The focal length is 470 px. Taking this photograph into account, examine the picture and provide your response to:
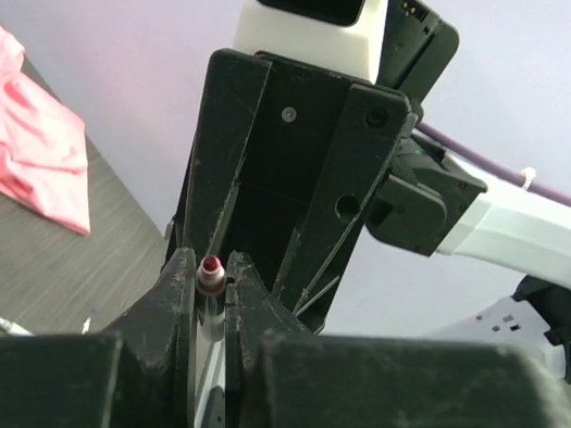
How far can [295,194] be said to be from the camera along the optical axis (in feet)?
0.62

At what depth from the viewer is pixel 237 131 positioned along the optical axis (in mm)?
167

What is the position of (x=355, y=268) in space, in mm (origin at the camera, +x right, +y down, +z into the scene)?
(103, 84, 748)

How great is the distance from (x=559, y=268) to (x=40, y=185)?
456 mm

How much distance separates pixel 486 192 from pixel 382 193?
0.242 feet

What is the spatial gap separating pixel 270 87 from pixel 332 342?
5.95 inches

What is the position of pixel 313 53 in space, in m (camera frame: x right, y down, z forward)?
(0.010, -0.061, 0.180)

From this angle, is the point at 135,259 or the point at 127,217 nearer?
the point at 135,259

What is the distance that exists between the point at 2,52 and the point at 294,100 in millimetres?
452

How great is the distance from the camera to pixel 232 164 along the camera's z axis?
6.53 inches

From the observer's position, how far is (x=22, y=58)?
1.712 feet

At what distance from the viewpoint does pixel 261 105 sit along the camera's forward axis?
17.7cm

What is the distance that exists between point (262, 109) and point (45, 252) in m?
0.34

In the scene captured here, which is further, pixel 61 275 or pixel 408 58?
pixel 61 275

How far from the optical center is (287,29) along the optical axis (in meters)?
0.18

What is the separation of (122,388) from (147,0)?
68.2 centimetres

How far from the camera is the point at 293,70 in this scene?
172mm

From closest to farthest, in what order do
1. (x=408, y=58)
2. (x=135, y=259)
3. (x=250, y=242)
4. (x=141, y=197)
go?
(x=250, y=242), (x=408, y=58), (x=135, y=259), (x=141, y=197)

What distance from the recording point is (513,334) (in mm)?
431

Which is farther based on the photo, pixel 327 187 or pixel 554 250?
pixel 554 250

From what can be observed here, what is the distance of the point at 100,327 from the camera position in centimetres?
44.0

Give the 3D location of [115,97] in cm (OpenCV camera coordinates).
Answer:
(-24.6, -17.0, 65.2)

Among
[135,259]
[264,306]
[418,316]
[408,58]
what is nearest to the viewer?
[264,306]
